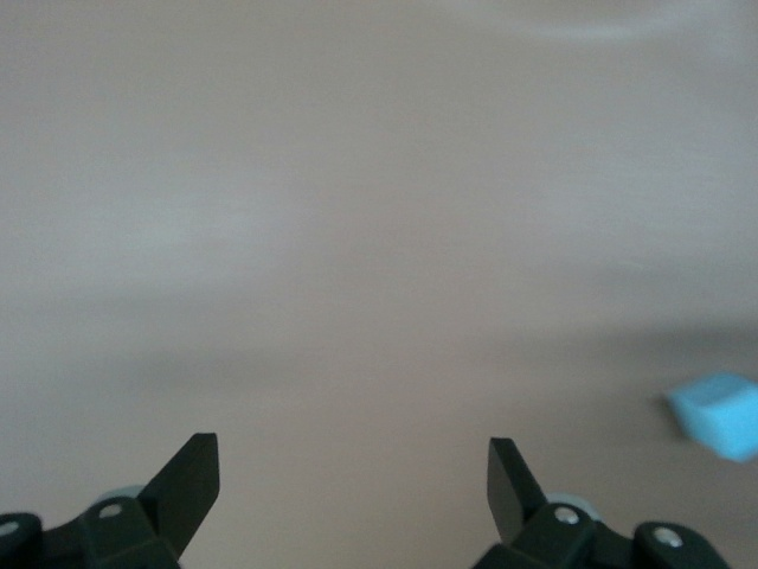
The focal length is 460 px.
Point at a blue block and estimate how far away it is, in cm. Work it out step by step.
Position in the image: (714, 408)
Edge pixels: (712, 375), (712, 448)
Size in pixels = 448 − 375 = 73 px
True size ≈ 7.8 cm
Distance from the camera = focal length × true size ÷ size in pixels = 460 × 7.8 ÷ 73 = 49.2 cm
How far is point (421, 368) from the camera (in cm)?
52.4
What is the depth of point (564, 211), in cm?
49.8
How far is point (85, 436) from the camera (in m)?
0.561
